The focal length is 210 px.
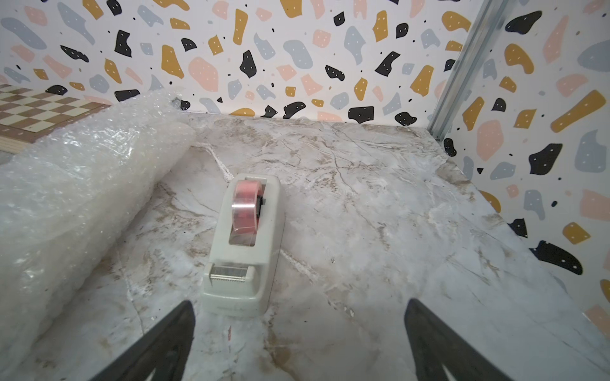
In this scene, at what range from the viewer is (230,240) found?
18.1 cm

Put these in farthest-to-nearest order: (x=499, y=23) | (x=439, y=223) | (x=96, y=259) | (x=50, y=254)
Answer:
(x=499, y=23) → (x=439, y=223) → (x=96, y=259) → (x=50, y=254)

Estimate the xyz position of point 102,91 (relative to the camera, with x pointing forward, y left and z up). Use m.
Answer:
(0.447, 0.416, 0.192)

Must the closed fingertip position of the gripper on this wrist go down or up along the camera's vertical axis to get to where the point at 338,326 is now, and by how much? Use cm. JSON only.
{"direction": "down", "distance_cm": 5.2}

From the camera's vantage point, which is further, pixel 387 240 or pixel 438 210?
pixel 438 210

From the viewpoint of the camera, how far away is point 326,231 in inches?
9.40

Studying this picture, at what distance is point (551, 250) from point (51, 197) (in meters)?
0.500

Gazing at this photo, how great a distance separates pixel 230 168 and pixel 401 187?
0.246m

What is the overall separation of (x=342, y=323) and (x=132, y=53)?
1.790 ft

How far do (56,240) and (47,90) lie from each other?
509 mm

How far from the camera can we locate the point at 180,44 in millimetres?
396

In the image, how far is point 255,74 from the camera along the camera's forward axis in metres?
0.425

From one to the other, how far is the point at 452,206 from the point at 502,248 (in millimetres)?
66

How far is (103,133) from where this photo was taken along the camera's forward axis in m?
0.187

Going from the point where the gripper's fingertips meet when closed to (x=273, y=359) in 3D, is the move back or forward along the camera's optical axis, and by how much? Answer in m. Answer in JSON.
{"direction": "forward", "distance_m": 0.057}

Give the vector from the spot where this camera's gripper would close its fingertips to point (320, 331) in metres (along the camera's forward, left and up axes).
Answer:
(0.073, -0.015, -0.054)

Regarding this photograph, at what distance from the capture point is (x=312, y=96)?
0.452 metres

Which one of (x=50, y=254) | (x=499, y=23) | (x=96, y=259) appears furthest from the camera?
(x=499, y=23)

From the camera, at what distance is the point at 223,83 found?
43.6 cm

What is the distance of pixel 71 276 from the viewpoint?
16.8 centimetres

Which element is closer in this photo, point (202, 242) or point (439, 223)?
point (202, 242)

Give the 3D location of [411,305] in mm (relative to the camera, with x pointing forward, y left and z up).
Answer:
(91, -47, -46)

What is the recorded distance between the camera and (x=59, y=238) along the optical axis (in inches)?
6.06

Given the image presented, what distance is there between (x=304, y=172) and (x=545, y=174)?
31.2 centimetres

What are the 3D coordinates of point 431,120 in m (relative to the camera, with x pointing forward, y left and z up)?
(0.475, -0.290, 0.143)

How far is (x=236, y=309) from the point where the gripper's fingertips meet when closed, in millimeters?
94

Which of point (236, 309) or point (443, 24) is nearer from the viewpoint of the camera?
point (236, 309)
